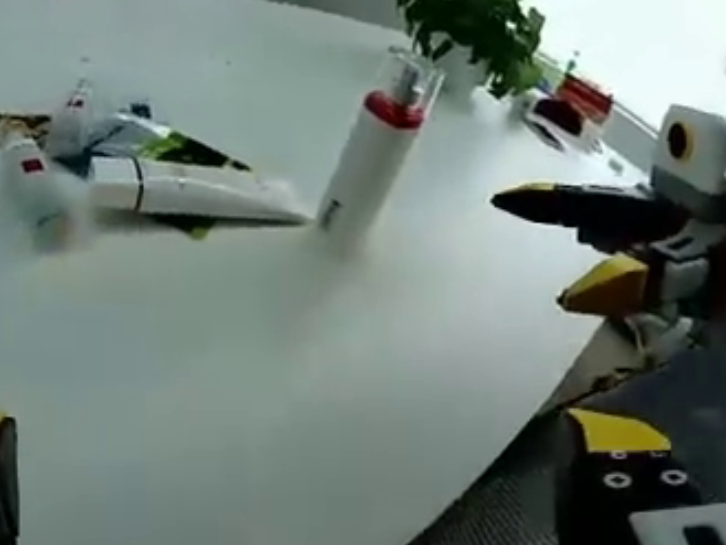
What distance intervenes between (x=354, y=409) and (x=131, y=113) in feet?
1.176

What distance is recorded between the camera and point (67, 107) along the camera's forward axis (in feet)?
1.064

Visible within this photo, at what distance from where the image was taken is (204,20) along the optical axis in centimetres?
78.1

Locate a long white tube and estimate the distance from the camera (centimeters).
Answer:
(193,193), 32.7 centimeters

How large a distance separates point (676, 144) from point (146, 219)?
378 mm

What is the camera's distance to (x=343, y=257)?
0.388 metres

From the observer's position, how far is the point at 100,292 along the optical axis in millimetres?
252

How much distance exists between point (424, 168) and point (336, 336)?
36.0 cm

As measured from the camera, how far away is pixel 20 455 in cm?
16.2

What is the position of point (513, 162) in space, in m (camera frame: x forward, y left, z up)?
(0.829, -0.287, 0.198)

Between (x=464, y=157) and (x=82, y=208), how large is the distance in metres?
0.578

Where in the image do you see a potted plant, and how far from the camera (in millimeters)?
[477, 29], 908 millimeters

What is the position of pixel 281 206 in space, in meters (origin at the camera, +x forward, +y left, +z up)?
(0.378, 0.067, 0.054)

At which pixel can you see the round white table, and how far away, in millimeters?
[129, 387], 219 millimeters

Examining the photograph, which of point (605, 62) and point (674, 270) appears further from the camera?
point (605, 62)

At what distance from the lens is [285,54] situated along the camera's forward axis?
783mm

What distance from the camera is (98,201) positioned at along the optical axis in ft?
0.931

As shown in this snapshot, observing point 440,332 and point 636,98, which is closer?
point 440,332

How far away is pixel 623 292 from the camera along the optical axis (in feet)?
0.665
